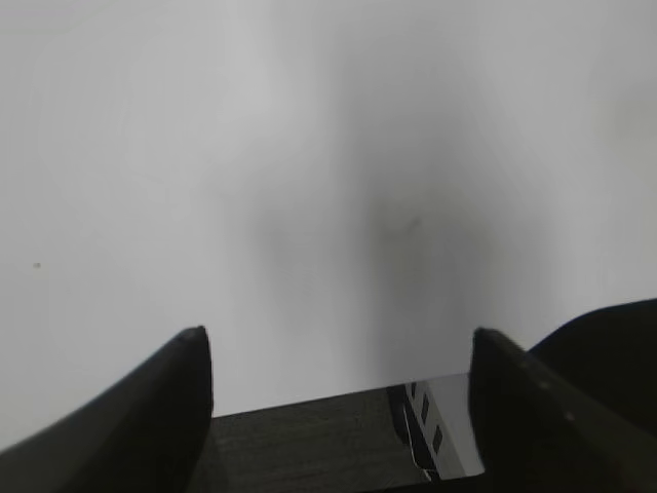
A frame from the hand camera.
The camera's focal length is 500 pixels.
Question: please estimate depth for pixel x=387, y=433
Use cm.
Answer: Close to 88 cm.

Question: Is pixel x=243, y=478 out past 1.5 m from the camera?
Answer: nope

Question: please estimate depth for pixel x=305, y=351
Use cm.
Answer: Roughly 25 cm.

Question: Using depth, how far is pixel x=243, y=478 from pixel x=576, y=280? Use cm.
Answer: 85 cm

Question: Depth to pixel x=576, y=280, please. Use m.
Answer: Roughly 0.24 m.

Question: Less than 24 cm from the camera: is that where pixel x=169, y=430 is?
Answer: yep

